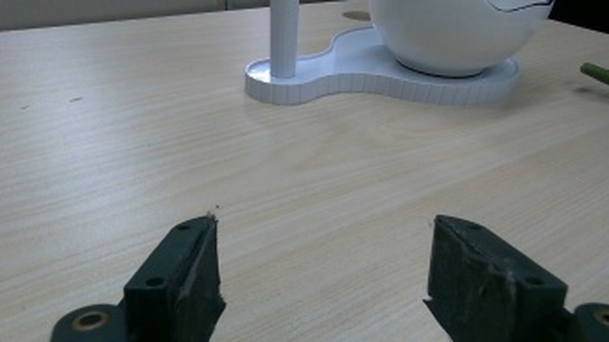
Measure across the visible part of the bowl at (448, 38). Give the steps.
Physical span ~ 10.4 cm
Edges: (382, 38), (529, 38)
Span in pixels = 529 - 382 = 147 px
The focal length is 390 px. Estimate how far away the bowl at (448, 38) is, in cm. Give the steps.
Depth = focal length * physical span / span in pixels = 390 * 10.4 / 147 = 27.6 cm
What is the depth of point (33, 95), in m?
0.277
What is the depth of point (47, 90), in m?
0.285
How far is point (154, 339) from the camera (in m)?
0.069
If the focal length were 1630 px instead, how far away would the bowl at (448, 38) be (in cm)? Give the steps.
Depth = focal length * physical span / span in pixels = 1630 * 10.4 / 147 = 115.3 cm
